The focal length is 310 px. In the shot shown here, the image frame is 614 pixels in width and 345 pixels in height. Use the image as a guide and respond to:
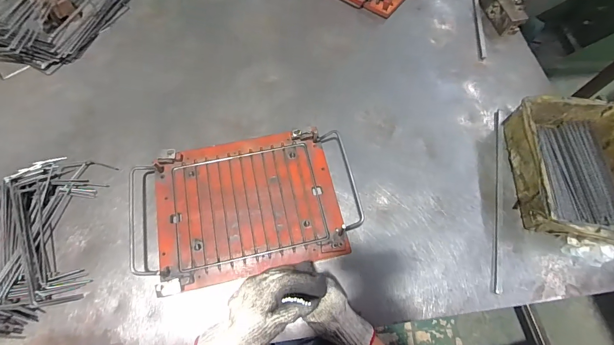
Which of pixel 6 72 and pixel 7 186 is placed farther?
pixel 6 72

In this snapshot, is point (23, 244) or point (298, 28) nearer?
point (23, 244)

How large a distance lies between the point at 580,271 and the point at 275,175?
53.2 centimetres

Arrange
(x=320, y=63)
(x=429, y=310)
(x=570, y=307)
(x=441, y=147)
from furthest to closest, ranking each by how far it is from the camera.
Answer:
(x=570, y=307) → (x=320, y=63) → (x=441, y=147) → (x=429, y=310)

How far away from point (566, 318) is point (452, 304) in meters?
1.03

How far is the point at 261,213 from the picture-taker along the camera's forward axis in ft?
1.75

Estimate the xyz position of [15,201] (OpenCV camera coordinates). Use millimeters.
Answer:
(-486, 48, 521)

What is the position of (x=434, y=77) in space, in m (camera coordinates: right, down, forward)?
(0.277, -0.205, 0.678)

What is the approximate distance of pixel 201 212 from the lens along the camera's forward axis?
53.2 cm

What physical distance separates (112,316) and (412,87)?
0.68m

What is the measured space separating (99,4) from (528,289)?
3.361ft

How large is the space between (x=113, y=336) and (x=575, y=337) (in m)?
1.50

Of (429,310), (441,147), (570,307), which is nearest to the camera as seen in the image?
(429,310)

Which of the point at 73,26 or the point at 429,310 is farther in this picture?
the point at 73,26

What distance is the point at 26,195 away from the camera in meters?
0.53

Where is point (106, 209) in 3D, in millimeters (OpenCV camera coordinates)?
(-347, 64, 541)

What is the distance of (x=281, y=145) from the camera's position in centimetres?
58.3

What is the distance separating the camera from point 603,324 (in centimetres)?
112.4

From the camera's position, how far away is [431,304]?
1.632 feet

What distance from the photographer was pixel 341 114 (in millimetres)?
634

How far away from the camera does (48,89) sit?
0.64m

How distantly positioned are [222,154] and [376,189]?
11.40 inches

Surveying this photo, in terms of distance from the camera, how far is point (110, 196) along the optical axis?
0.55 m
